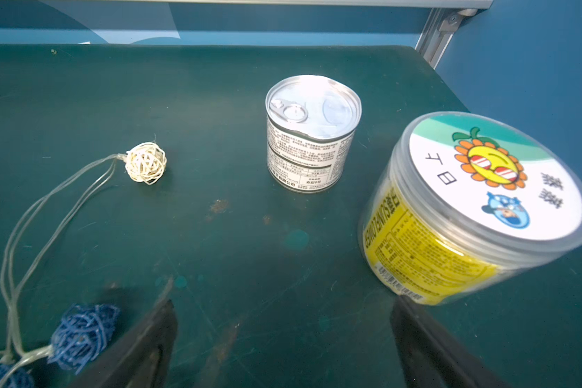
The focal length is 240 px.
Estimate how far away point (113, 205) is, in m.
0.193
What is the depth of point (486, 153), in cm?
12.9
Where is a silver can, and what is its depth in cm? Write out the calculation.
Position in the image: (314, 107)
Opposite edges: (267, 134), (353, 134)
Size in pixels = 353 - 267 = 86 px
Physical size: about 6.7 cm
Depth = focal length * physical size / size in pixels = 240 * 6.7 / 86 = 18.7 cm
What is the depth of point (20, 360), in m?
0.128
